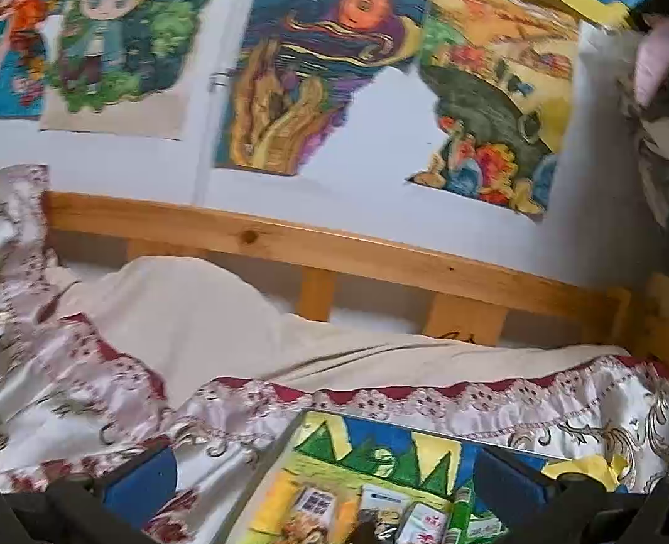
At what distance from the camera does pixel (490, 526) appear?
Options: 70.9 centimetres | 33.6 centimetres
33.6 centimetres
At what distance from the camera does pixel (331, 490) appear?
Options: 36.7 centimetres | 67.2 centimetres
36.7 centimetres
At what distance from the camera does pixel (325, 276) appear?
Options: 95.1 centimetres | 65.0 centimetres | 30.4 centimetres | 44.5 centimetres
65.0 centimetres
At what distance from the camera does pixel (142, 44) appear?
Options: 595.4 centimetres | 279.6 centimetres | 131.3 centimetres | 61.6 centimetres
61.6 centimetres
At what distance from the camera does pixel (223, 467) appear?
Options: 39.6 centimetres | 13.0 centimetres | 22.7 centimetres | 68.9 centimetres
39.6 centimetres
At what distance from the camera does pixel (518, 97) appear?
Options: 22.9 centimetres | 46.4 centimetres | 66.0 centimetres | 32.6 centimetres
66.0 centimetres
What's the distance from my viewpoint to pixel (543, 161)?
Options: 135.0 centimetres | 68.5 centimetres
68.5 centimetres
Can you measure pixel (331, 490) to pixel (543, 161)?
Options: 40.2 centimetres | 59.4 centimetres
59.4 centimetres
